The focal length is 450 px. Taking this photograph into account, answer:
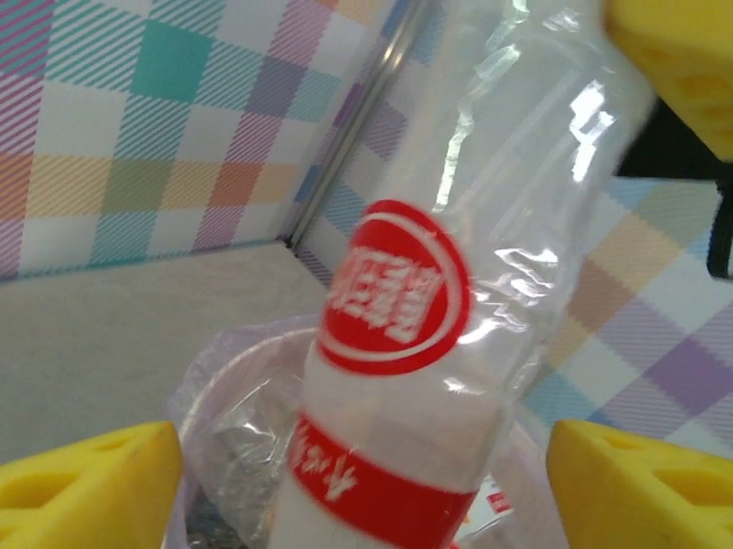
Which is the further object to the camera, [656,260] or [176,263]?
[176,263]

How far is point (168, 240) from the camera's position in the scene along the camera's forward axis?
0.732 metres

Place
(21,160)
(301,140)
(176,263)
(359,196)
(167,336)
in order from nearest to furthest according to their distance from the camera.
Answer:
(21,160)
(167,336)
(176,263)
(301,140)
(359,196)

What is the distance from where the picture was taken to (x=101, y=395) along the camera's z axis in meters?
0.499

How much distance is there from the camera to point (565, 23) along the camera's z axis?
9.4 centimetres

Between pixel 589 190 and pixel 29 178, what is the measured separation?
1.954ft

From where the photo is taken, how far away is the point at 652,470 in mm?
68

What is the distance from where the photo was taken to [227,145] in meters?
0.688

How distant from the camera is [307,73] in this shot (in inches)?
27.68

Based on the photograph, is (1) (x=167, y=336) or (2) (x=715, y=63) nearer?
(2) (x=715, y=63)

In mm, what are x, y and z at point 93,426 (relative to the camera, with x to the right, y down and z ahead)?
(-281, 158, 469)

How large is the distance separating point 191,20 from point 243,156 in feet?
0.778

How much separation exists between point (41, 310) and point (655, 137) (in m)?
0.630

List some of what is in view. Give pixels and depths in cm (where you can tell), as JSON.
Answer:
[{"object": "metal corner post", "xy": [368, 103], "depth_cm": 82.7}, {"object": "red-white label", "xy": [395, 286]}]

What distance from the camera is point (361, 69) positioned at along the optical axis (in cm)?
79.1

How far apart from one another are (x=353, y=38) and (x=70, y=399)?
2.123ft

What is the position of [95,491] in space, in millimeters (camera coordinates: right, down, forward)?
(-39, 32, 66)

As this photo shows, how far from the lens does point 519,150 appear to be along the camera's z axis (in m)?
0.094
